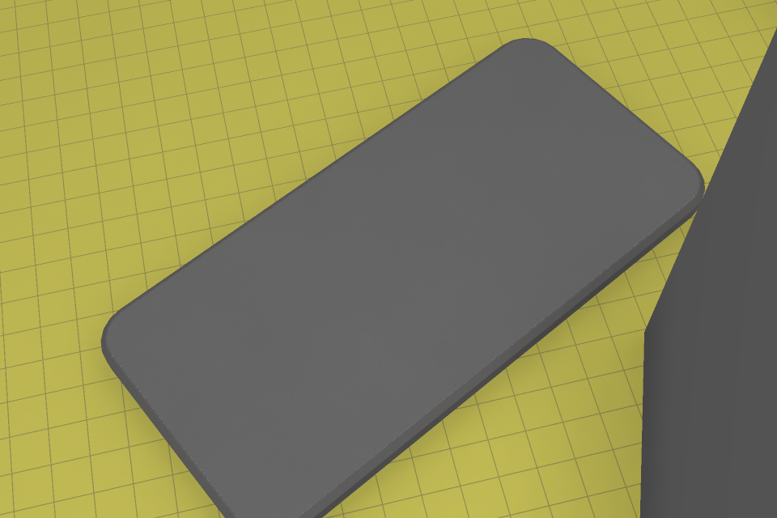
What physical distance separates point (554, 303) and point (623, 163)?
49 mm

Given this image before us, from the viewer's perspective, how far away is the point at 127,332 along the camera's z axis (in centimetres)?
27.3

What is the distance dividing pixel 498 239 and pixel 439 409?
5.1 centimetres

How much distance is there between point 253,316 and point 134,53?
10.6 centimetres

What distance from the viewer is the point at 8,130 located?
316 mm

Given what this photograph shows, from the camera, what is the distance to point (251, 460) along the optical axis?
0.255 m

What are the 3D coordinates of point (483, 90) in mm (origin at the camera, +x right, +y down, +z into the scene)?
(28, -49, 308)

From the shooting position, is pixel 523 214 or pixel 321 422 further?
pixel 523 214

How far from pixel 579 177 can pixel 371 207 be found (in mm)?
58

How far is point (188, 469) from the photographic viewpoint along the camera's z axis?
0.841ft

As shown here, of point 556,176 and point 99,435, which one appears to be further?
point 556,176

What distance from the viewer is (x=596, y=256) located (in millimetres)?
280

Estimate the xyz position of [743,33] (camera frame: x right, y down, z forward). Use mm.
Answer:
(110, -70, 327)

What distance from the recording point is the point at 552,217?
28.7 centimetres

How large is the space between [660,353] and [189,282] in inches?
4.80

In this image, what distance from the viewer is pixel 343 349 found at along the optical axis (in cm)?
26.9

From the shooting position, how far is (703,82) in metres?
0.318

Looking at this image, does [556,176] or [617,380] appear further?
[556,176]

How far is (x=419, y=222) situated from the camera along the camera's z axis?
28.7cm

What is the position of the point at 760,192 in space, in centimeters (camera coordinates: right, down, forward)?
(6.2, -1.1, 17.4)

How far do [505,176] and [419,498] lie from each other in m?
0.092
